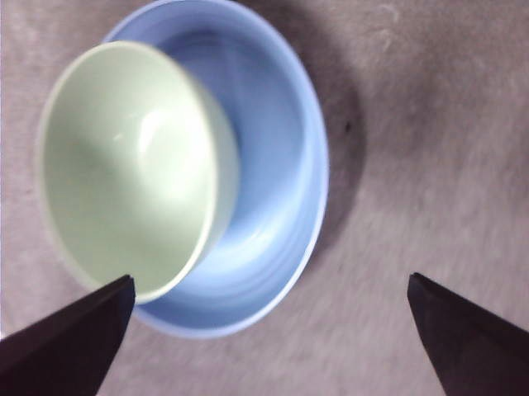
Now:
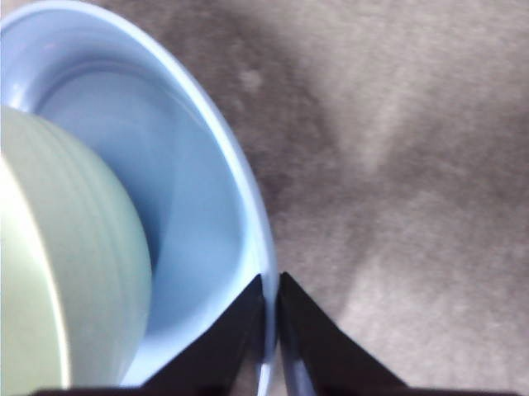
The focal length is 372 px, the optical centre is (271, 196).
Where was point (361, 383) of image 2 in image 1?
on the gripper
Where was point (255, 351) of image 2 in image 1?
on the gripper
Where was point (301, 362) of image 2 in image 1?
on the gripper
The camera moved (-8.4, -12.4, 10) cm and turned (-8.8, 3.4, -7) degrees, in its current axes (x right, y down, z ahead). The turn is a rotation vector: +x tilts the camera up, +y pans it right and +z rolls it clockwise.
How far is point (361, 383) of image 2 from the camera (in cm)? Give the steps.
Match in image 1: it moves with the camera, so can't triangulate
Depth ≈ 6.7 cm
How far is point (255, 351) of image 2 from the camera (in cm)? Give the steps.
Match in image 1: it moves with the camera, so can't triangulate
Depth ≈ 9.5 cm
